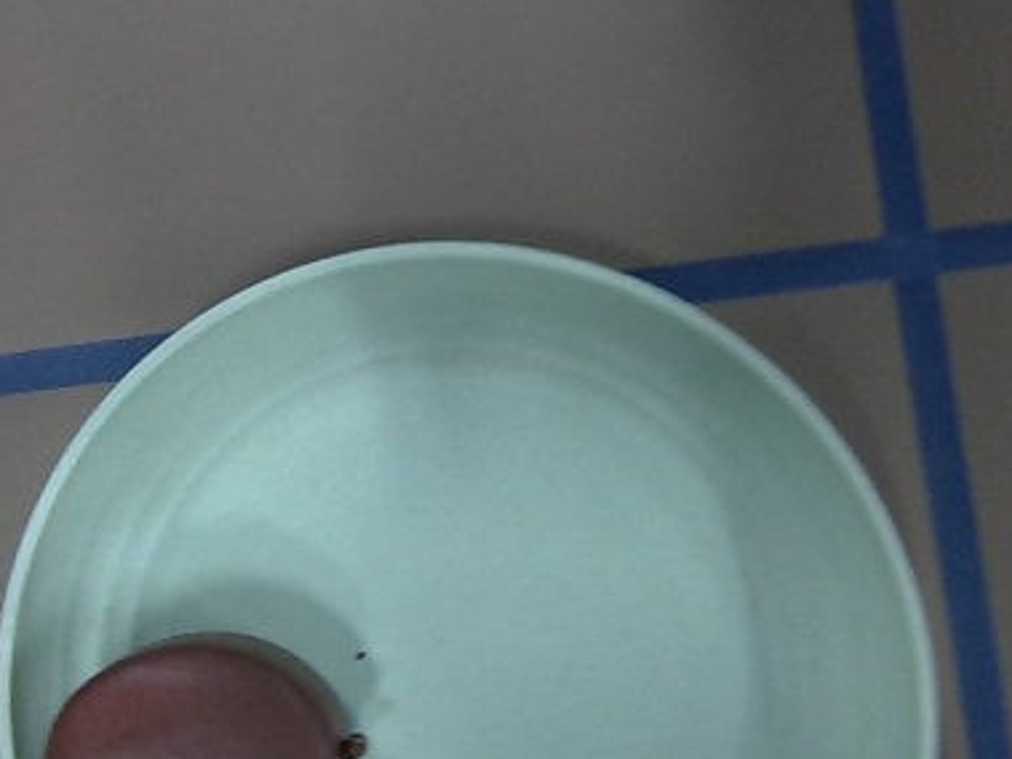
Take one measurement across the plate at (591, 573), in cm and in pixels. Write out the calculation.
Real size ≈ 19.5 cm
Edges: (4, 622), (922, 622)
Size in pixels = 922 - 4 = 918 px
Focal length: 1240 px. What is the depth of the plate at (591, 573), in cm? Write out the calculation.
Depth = focal length * real size / size in pixels = 1240 * 19.5 / 918 = 26.3 cm
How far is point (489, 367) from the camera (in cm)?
28.2
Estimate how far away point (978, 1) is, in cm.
28.0
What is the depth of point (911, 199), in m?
0.280
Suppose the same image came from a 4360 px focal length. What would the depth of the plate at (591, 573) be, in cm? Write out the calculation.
Depth = focal length * real size / size in pixels = 4360 * 19.5 / 918 = 92.6 cm
